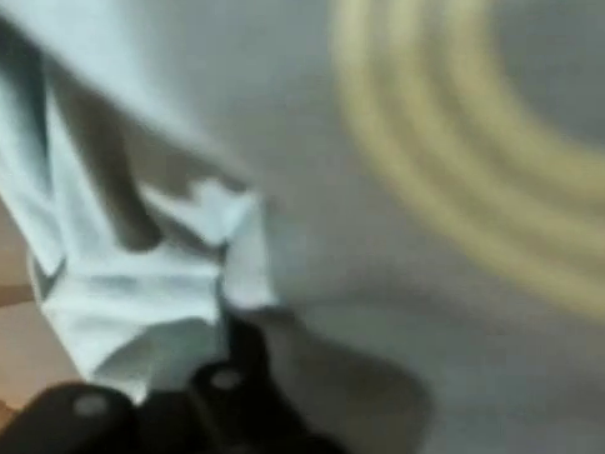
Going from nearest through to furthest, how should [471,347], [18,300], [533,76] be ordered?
1. [533,76]
2. [471,347]
3. [18,300]

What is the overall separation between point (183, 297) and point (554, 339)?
0.058 metres

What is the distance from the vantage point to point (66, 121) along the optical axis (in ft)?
0.412

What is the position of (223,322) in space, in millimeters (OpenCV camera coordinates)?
(-12, 14, 132)

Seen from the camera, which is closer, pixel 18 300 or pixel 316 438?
pixel 316 438

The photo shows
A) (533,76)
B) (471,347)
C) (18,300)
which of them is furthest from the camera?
(18,300)

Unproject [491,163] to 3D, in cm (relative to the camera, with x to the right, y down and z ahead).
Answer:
(1.8, -0.6, 9.0)

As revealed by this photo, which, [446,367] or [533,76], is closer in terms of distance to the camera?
[533,76]

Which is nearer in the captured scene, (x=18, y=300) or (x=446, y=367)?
(x=446, y=367)

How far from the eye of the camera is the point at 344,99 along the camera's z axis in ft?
0.309

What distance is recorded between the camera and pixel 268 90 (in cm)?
9.7

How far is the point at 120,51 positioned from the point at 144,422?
0.164 ft

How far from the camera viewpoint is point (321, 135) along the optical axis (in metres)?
0.097

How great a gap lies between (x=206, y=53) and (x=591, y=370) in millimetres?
52

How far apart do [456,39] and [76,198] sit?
66mm

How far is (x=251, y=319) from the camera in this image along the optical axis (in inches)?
4.94

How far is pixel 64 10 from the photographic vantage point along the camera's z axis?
0.102 m

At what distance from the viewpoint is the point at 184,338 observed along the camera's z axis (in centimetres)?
14.1

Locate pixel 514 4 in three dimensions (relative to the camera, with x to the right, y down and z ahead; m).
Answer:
(0.018, -0.020, 0.084)

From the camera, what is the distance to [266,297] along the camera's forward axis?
121 millimetres

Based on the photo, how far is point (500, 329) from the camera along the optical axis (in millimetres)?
103

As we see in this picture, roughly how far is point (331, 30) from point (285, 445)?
4.6 centimetres

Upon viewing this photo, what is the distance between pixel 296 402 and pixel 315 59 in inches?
1.91
